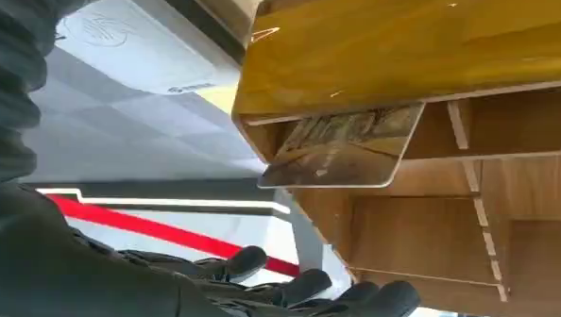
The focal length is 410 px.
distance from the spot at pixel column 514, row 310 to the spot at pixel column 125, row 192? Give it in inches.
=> It comes to 172.1 inches.
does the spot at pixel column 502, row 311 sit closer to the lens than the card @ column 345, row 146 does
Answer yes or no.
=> no
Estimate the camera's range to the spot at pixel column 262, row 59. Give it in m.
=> The camera is 0.198 meters from the spot at pixel column 262, row 59.
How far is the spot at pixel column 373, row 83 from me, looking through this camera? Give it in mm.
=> 155 millimeters or so.
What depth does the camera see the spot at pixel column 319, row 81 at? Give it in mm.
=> The depth is 172 millimeters.
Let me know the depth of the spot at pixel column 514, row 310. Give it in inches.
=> Depth: 8.8 inches.
